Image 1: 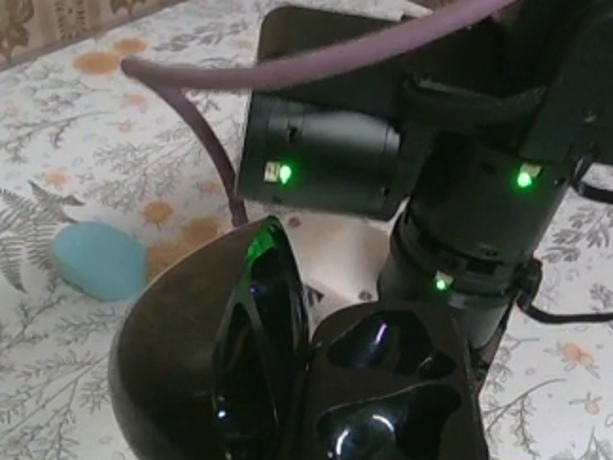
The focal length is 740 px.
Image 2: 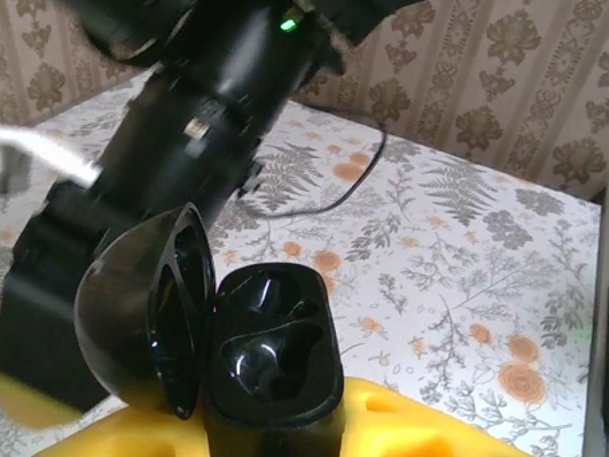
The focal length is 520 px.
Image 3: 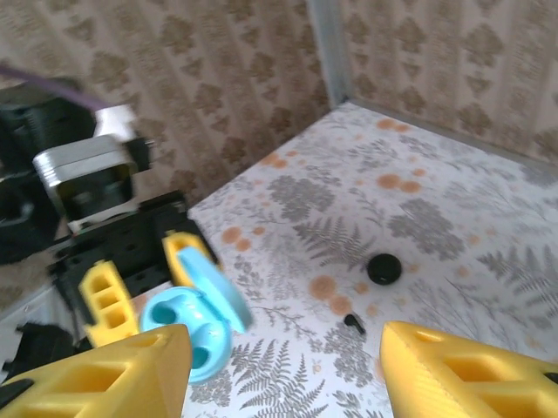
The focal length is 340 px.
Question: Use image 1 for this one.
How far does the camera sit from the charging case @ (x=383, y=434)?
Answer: Approximately 8.1 cm.

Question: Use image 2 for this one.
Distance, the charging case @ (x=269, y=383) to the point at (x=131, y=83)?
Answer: Estimated: 82.1 cm.

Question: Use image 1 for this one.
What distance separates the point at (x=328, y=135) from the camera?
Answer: Roughly 25.0 cm.

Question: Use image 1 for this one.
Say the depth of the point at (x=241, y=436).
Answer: It's 7.0 cm away.

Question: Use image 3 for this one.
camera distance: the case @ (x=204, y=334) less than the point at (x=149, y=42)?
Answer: Yes

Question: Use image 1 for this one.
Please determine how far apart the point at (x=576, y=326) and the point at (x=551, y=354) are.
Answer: Around 3.3 cm, point to point.

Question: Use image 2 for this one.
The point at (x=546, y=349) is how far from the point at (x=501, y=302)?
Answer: Just about 6.1 cm.

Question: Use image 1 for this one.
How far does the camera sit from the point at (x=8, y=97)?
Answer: Maybe 62.2 cm.

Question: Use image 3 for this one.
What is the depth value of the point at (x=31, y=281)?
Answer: The depth is 69.4 cm.

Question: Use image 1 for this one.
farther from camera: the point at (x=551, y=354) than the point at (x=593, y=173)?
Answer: No

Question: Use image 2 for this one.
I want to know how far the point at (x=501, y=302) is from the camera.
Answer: Roughly 54.2 cm.

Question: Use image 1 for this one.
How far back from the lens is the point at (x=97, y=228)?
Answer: Around 47.9 cm.

